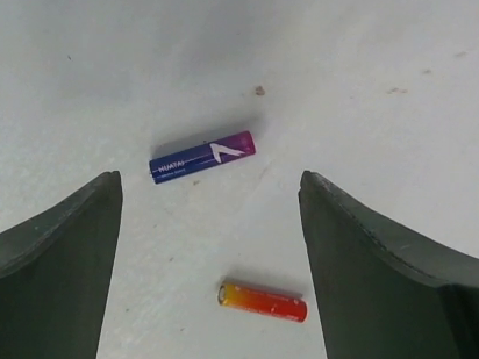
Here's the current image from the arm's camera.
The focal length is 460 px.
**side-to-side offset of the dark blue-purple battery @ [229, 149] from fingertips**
right by 0.8 cm

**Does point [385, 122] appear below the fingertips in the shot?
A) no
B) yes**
A) no

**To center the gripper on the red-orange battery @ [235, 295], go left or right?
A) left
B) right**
B) right

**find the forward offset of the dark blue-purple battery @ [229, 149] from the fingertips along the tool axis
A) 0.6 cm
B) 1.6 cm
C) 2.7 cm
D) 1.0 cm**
C) 2.7 cm

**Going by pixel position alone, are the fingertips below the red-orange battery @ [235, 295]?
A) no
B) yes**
A) no

